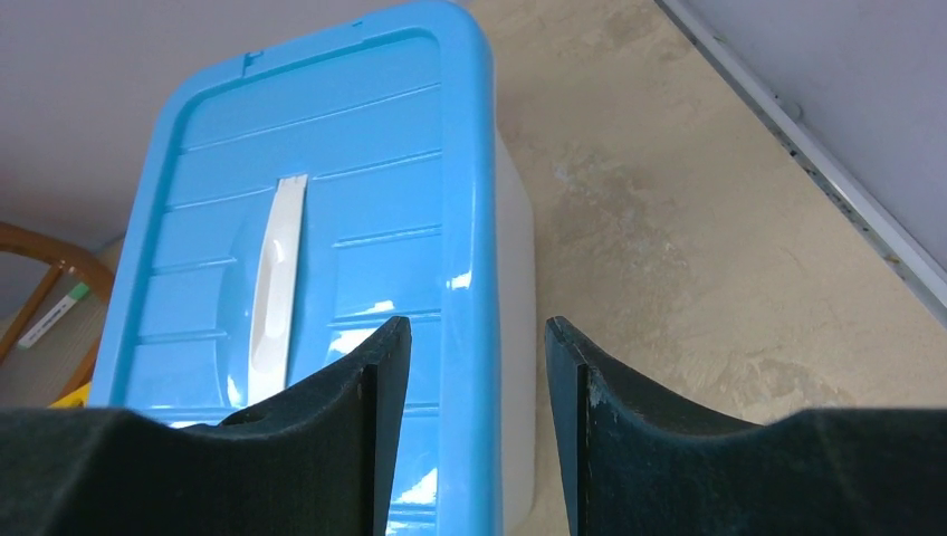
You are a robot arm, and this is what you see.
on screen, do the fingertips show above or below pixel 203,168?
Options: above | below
below

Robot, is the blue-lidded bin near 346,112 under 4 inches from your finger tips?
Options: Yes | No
No

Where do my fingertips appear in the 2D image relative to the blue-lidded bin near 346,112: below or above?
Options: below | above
below

